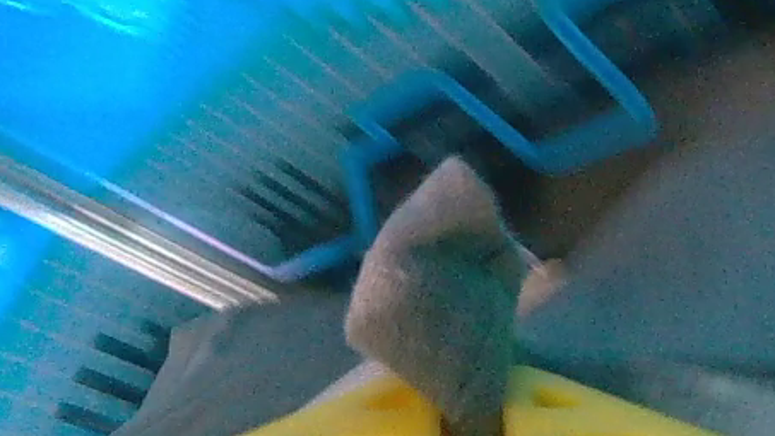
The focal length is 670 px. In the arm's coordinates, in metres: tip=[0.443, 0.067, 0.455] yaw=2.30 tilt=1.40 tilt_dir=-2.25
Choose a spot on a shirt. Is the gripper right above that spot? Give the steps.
Shirt: at (450, 296)
Spot straight below the gripper: (471, 397)
Error right in the image ≈ 0.014 m (measured parallel to the ground, though from here the point appears left of the landing spot)
Error up in the image ≈ -0.001 m
Image right, in the arm's axes = (cos(yaw), sin(yaw)) = (cos(2.30), sin(2.30)) = (-0.666, 0.746)
Image up, in the arm's axes = (-sin(yaw), cos(yaw)) = (-0.746, -0.666)
Move = error right · image right + error up · image up = 0.014 · (-0.666, 0.746) + (-0.001) · (-0.746, -0.666) = (-0.009, 0.011) m
Target = tip + move = (0.443, 0.067) + (-0.009, 0.011) = (0.434, 0.078) m
Length of the move = √((-0.009)² + 0.011²) = 0.014 m
Lined up (within 0.02 m)? 0.014 < 0.02, so yes
